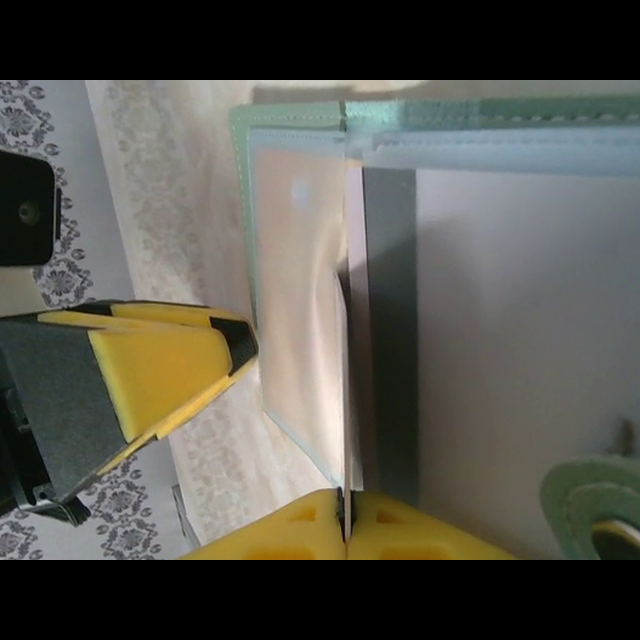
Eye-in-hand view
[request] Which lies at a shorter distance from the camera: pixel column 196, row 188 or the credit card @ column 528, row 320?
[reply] The credit card @ column 528, row 320
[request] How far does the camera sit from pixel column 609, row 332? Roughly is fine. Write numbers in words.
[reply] Six centimetres
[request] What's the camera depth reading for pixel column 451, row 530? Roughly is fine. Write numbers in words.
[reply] Seven centimetres
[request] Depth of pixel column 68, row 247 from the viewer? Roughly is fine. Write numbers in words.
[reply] Fifty-eight centimetres
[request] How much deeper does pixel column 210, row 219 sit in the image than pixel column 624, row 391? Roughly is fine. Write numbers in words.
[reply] Sixteen centimetres
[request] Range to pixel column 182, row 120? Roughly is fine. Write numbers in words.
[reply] Twenty-three centimetres
